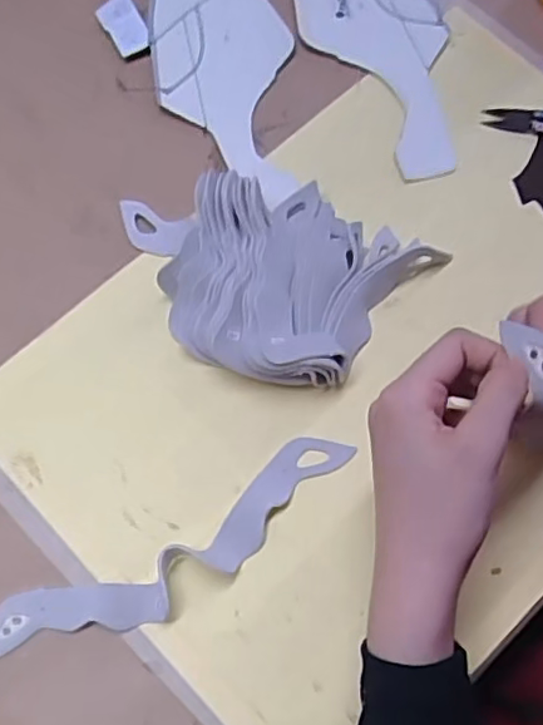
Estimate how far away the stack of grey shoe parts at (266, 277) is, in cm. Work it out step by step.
Opposite edges: (121, 201), (371, 333)
Real span ~ 17.2 cm
Span in the image = sqrt((371 - 121)**2 + (333 - 201)**2) = 283 px
Focal length ~ 720 px
Distance = focal length * real span / span in the image = 720 * 17.2 / 283 = 43.8 cm
